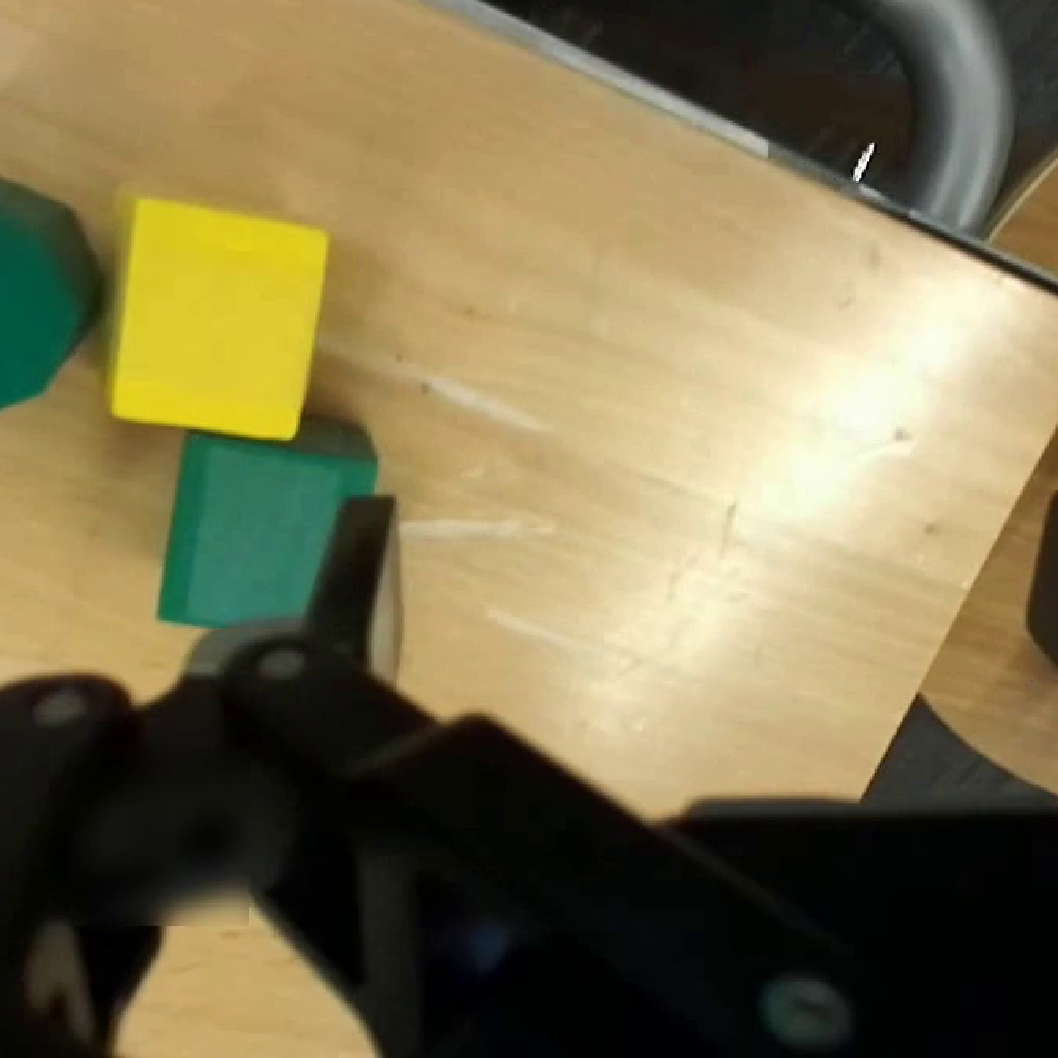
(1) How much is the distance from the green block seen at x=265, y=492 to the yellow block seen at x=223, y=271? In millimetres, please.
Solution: 44 millimetres
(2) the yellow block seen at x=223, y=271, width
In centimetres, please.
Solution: 3.4 centimetres
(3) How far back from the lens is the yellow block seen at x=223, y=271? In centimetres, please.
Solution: 20.4 centimetres
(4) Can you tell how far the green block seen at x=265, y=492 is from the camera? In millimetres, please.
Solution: 225 millimetres
